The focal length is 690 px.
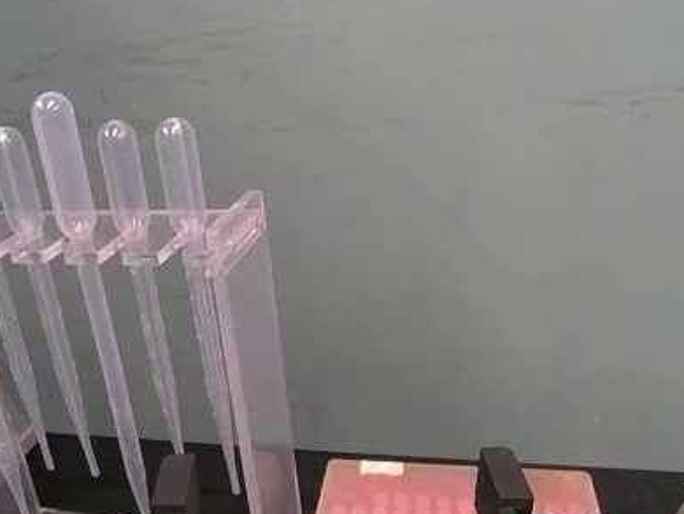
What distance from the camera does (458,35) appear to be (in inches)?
21.64

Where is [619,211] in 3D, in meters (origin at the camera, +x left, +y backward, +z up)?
(-0.229, -0.592, 0.038)

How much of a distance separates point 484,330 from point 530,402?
8.9 centimetres

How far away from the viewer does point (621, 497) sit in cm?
34.7

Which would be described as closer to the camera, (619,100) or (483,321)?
(619,100)

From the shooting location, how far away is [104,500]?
0.375m

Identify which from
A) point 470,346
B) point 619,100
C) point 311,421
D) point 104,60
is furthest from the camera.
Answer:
point 311,421

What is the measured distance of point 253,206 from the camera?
254 mm

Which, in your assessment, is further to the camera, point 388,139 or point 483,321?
point 483,321

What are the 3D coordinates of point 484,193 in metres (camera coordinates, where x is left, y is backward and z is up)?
(-0.121, -0.600, 0.054)

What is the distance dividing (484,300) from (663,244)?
0.506 ft

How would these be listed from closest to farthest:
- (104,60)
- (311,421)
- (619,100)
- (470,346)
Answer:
(619,100)
(104,60)
(470,346)
(311,421)

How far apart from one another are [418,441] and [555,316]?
0.644ft

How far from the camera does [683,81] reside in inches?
21.34

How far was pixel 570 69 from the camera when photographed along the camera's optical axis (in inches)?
21.60

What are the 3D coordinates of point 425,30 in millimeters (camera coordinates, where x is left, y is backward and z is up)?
(-65, -552, 179)

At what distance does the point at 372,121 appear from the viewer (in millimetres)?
588

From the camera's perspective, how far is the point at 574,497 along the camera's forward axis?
0.921 feet

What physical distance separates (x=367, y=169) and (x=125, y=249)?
0.387m

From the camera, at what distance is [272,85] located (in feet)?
1.935

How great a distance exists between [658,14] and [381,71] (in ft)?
0.677

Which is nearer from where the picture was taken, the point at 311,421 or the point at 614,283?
the point at 614,283

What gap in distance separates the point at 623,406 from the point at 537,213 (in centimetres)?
21.5
